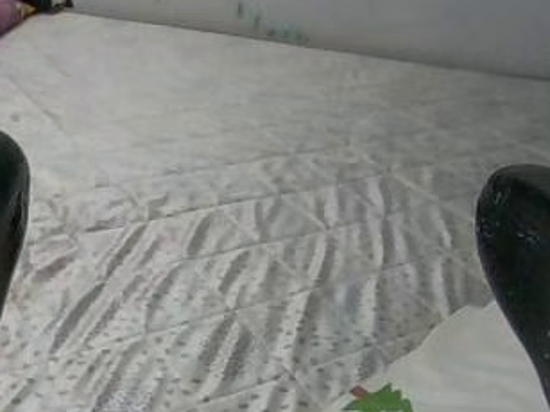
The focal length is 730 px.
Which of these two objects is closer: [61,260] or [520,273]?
[520,273]

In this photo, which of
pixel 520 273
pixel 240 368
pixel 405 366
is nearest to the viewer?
pixel 520 273

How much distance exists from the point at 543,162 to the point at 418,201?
10.58 inches

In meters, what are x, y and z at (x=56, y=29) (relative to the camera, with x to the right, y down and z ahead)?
(-0.447, -0.359, 1.433)

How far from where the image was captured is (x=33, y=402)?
1.951ft

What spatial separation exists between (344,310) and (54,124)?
0.540 meters

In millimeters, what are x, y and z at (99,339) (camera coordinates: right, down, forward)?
(-161, 121, 667)

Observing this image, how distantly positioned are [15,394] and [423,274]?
1.458ft

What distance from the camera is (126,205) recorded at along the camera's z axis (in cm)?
87.4

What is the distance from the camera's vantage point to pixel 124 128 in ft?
3.480

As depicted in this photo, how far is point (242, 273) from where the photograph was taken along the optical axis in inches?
30.84

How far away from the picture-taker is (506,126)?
1.227m

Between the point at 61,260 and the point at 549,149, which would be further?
the point at 549,149

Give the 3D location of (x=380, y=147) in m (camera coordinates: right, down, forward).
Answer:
(0.156, -0.088, 1.103)

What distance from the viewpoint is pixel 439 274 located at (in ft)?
2.717

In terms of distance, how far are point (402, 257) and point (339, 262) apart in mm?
78

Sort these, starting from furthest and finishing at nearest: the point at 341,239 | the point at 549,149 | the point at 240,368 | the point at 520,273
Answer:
the point at 549,149 > the point at 341,239 > the point at 240,368 > the point at 520,273

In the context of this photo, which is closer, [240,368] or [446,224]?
[240,368]

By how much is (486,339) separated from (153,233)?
416 mm

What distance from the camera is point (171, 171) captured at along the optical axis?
0.959 m

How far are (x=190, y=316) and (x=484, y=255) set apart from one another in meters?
0.623

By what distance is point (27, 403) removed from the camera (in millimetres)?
592

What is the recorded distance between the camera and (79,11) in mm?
1556
